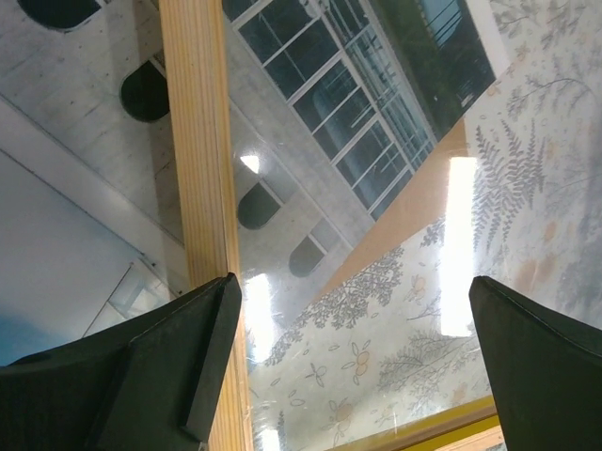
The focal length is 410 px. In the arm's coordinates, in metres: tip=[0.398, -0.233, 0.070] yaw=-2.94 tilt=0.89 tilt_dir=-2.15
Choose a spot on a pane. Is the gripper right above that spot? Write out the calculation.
Pane: at (345, 122)
Spot straight below the gripper: (279, 245)
Offset right in the image ≈ 0.039 m
Offset up in the image ≈ 0.054 m
Image right, in the arm's axes = (cos(yaw), sin(yaw)) = (cos(-2.94), sin(-2.94)) = (-0.980, -0.200)
Image up, in the arm's axes = (-sin(yaw), cos(yaw)) = (0.200, -0.980)
Move = offset right * image right + offset up * image up = 0.039 * (-0.980, -0.200) + 0.054 * (0.200, -0.980) = (-0.027, -0.061) m
Target = tip + move = (0.398, -0.233) + (-0.027, -0.061) = (0.371, -0.294) m
Length of the move = sqrt((-0.027)^2 + (-0.061)^2) = 0.067 m
Lined up (within 0.02 m)? 0.067 >= 0.02, so no
